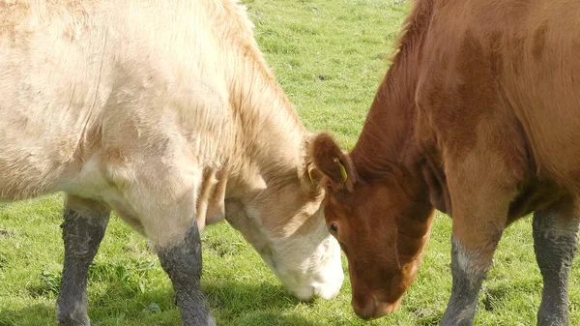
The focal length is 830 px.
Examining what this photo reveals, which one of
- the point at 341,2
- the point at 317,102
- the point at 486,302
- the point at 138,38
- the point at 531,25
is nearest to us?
the point at 531,25

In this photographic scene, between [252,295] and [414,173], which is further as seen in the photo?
[252,295]

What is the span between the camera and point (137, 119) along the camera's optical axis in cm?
504

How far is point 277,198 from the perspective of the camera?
236 inches

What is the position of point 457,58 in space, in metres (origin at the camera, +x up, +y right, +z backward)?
(0.57, 0.91, -4.51)

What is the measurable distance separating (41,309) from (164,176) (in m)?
1.87

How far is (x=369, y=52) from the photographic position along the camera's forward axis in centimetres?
1295

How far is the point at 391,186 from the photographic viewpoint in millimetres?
5414

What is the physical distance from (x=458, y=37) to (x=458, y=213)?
98 centimetres

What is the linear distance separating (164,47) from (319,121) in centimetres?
503

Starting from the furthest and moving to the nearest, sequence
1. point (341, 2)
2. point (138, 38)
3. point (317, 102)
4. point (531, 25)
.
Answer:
1. point (341, 2)
2. point (317, 102)
3. point (138, 38)
4. point (531, 25)

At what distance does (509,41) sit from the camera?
4.27 meters

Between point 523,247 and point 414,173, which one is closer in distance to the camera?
point 414,173

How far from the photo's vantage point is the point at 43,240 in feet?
23.9

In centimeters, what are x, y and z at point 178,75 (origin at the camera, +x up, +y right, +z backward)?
(54, -69, -512)

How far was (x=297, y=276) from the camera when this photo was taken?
626cm

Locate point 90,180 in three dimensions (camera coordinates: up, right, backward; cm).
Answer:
(-11, -124, -516)

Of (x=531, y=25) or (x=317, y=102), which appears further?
(x=317, y=102)

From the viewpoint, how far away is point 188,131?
17.1ft

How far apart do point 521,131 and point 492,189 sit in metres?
0.34

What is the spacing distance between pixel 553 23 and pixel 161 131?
7.78 ft

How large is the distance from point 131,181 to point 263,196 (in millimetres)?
1165

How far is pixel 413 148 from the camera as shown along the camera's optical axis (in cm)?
516
